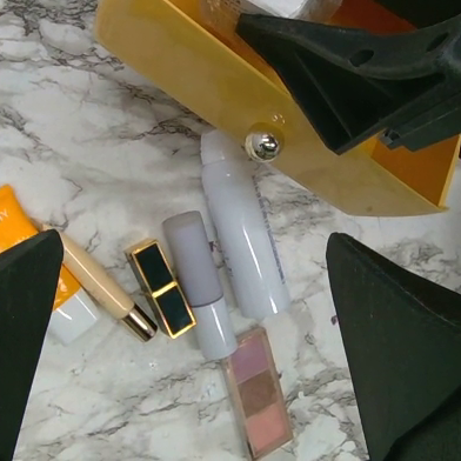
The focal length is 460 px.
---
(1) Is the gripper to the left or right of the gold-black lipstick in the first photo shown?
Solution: Right.
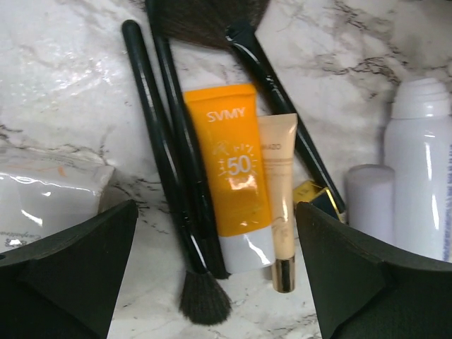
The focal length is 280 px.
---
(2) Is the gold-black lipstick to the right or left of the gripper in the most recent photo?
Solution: Right.
